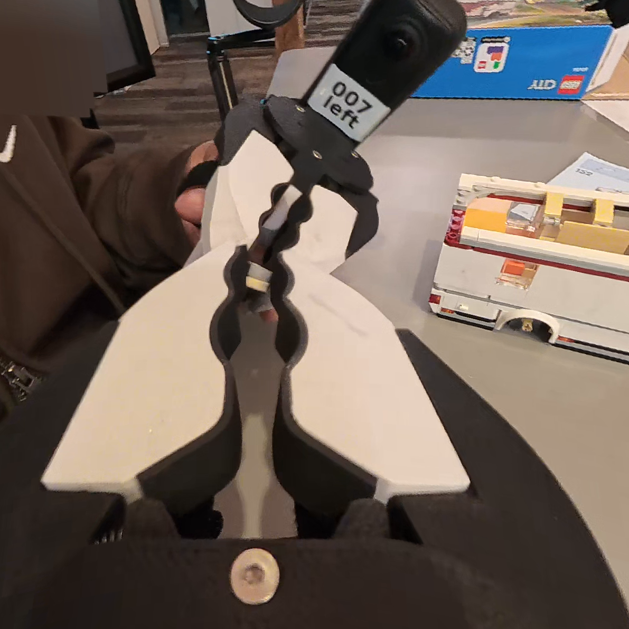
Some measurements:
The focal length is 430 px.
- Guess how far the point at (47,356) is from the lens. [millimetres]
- 239 millimetres
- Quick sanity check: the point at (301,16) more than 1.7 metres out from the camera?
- Yes
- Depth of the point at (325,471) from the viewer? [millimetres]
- 71 millimetres
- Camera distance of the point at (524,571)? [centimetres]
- 6.0 centimetres
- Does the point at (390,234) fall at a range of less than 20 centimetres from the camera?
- No
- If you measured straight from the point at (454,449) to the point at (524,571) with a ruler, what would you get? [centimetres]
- 1.8 centimetres
